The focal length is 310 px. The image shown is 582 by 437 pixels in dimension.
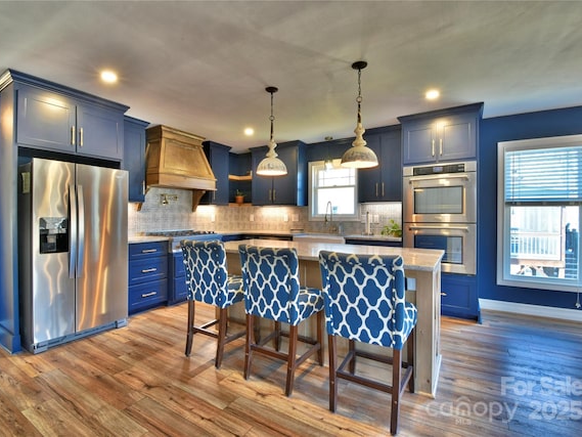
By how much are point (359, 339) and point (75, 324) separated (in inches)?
108

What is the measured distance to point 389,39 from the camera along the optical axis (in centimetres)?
220

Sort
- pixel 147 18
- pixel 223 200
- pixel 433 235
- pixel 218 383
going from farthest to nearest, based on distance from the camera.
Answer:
pixel 223 200
pixel 433 235
pixel 218 383
pixel 147 18

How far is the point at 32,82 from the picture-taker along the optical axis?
2685 millimetres

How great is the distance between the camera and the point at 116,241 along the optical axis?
3.28 meters

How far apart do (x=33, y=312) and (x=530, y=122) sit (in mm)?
5771

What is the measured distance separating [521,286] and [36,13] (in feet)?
17.7

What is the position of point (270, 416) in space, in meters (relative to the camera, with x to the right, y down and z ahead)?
(-0.13, 1.23, 1.92)

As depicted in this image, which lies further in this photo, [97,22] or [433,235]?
[433,235]

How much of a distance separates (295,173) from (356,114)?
1727 millimetres

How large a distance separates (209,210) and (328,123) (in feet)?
9.38

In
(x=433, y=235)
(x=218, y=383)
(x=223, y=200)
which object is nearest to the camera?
(x=218, y=383)

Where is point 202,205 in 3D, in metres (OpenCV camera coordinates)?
(-1.61, -0.24, 5.52)

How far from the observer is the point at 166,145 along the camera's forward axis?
4.41 meters

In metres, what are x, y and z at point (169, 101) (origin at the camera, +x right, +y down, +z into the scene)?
(-1.33, -1.28, 3.34)

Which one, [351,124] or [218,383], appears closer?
[218,383]

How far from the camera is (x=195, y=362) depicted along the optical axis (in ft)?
8.44

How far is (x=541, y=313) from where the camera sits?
389 centimetres

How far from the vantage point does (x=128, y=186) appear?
3.69 meters

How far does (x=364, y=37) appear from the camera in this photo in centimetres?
217

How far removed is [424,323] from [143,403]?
1.97m

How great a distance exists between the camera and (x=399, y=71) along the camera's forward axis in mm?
2710

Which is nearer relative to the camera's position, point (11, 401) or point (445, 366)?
point (11, 401)
